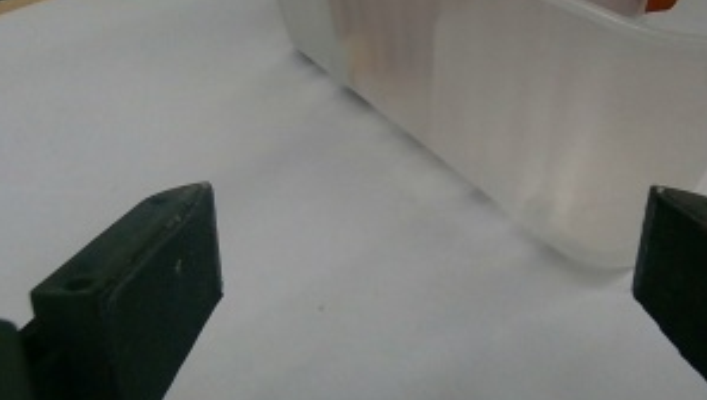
Pixel (248, 391) or pixel (343, 29): which one is nearer the camera? Answer in JSON. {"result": "pixel (248, 391)"}
Let me know the depth of pixel (424, 213). Measure in cm. Answer in JSON. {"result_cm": 19.7}
I want to know how far pixel (501, 203) is from the camera. Measure in cm. Answer in JSON. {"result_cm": 18.7}
Who's closer to the camera, pixel (265, 94) or pixel (577, 196)? Answer in JSON. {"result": "pixel (577, 196)"}
What's the depth to pixel (443, 260)? Measure in cm. Answer in JSON. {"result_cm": 18.1}
